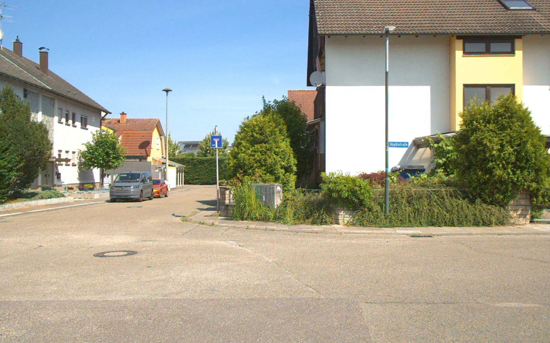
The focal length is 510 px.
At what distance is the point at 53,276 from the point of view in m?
7.32

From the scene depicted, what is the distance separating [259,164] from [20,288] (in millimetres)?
14819

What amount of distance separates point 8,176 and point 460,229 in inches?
759

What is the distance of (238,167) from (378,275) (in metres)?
14.8

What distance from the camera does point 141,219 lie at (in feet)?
56.1

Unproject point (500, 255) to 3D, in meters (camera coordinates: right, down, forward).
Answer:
(4.06, 1.44, 9.11)

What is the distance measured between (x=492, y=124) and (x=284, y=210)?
632cm

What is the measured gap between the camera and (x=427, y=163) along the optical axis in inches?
832

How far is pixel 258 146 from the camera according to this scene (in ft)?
70.2

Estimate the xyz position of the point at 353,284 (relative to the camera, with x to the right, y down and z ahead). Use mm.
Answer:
(1036, 1426, 6729)

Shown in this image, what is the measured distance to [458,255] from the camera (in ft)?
30.1

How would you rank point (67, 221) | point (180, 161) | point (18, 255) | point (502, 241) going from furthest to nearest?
1. point (180, 161)
2. point (67, 221)
3. point (502, 241)
4. point (18, 255)

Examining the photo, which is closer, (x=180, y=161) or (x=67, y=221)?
(x=67, y=221)

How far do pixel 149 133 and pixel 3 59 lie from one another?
1192 inches

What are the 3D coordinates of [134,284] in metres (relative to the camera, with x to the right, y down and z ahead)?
(-1.90, 1.46, 6.83)

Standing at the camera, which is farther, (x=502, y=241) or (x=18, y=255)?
(x=502, y=241)

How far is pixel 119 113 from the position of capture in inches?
2523

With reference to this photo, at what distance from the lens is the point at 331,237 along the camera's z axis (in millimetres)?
11723

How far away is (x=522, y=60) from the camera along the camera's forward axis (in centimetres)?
2021

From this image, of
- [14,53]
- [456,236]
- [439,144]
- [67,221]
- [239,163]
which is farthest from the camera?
[14,53]

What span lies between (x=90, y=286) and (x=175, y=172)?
190 ft

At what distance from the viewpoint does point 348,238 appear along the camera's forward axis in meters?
11.6

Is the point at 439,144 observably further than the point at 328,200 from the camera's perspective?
Yes
